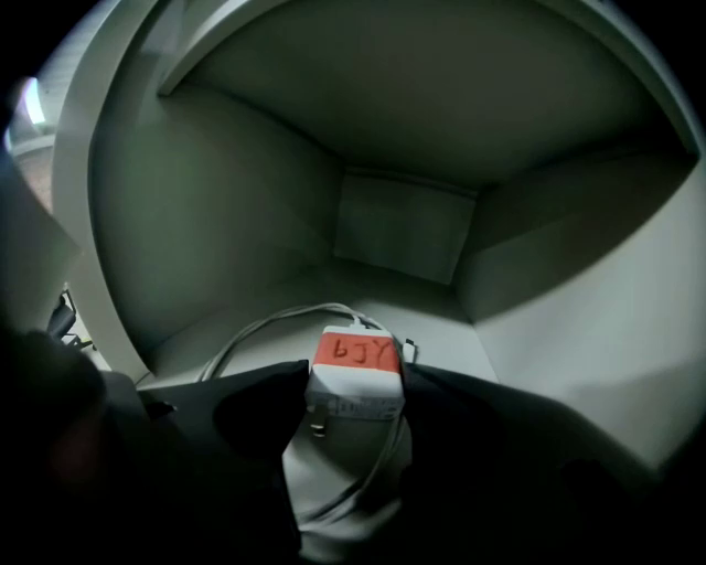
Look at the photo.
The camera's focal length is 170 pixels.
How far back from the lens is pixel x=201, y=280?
12.2 centimeters

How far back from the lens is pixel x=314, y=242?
31.3 centimeters

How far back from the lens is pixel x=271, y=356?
11.5 centimeters

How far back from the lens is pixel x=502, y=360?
12.7 centimeters

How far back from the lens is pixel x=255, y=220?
16.6 centimeters

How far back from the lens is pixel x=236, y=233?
14.8 centimeters

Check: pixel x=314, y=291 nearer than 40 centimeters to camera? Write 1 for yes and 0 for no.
1

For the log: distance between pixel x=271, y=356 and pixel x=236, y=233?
12.8 centimeters

